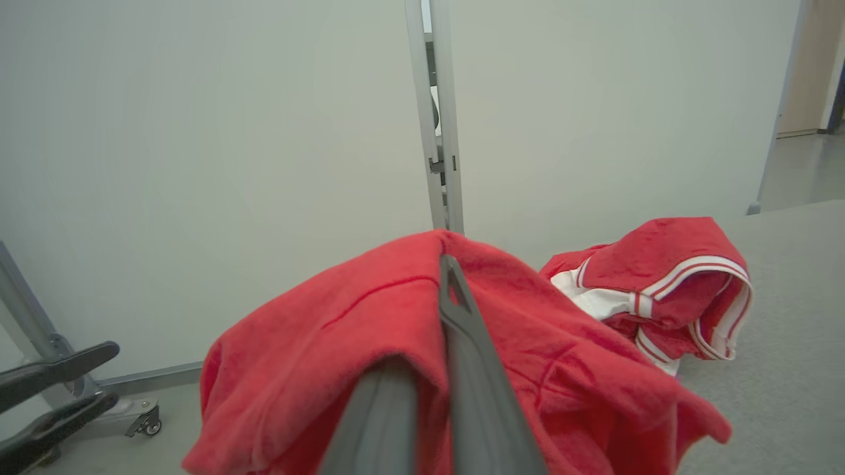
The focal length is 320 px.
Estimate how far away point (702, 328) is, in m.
0.26
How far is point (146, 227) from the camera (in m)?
0.68
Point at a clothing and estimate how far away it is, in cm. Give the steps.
Position in the image: (661, 284)
Edges: (630, 233), (678, 364)
Size in the image = √((678 − 630)² + (364 − 233)²) = 140 px
Real size ≈ 11.9 cm
Depth = focal length × real size ÷ size in the image = 320 × 11.9 ÷ 140 = 27.2 cm
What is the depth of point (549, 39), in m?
0.68
